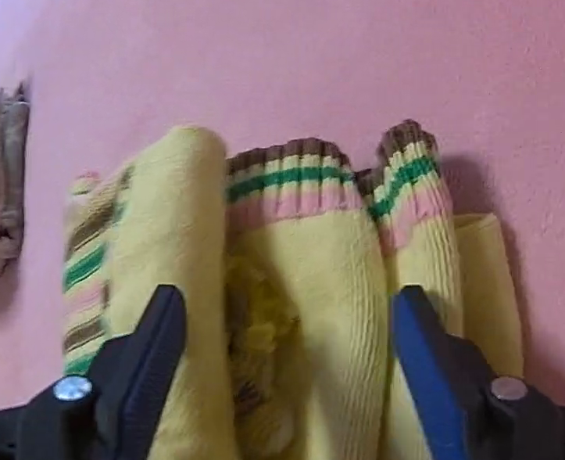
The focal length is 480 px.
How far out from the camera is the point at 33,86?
1.710 feet

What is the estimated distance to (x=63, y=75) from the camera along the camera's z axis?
0.441 meters

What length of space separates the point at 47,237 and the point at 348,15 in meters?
0.334

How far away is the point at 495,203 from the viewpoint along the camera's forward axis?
0.462ft

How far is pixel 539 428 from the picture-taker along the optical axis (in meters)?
0.067

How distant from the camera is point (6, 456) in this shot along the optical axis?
0.067 m

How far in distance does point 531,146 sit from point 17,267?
0.486m

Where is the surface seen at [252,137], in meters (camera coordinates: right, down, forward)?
(-0.015, -0.044, 0.225)

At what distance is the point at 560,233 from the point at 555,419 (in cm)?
7.5

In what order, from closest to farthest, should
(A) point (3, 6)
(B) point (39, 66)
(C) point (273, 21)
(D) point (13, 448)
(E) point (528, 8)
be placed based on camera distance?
1. (D) point (13, 448)
2. (E) point (528, 8)
3. (C) point (273, 21)
4. (B) point (39, 66)
5. (A) point (3, 6)

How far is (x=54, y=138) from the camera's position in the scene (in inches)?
16.65

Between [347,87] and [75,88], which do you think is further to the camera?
[75,88]

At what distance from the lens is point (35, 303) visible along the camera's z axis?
1.314ft

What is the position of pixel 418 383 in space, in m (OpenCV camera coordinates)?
(0.027, 0.032, 0.092)

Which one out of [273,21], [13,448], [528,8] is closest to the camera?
[13,448]

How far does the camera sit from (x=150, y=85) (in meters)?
0.303

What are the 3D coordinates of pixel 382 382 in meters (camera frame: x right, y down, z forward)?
(0.027, 0.042, 0.124)

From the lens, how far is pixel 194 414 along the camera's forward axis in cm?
12.7

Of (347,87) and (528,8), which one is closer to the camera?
(528,8)

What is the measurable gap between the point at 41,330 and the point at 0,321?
15.4 centimetres

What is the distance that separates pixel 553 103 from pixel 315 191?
0.085 metres

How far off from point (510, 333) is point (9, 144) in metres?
0.543

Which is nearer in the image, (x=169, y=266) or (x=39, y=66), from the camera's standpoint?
(x=169, y=266)
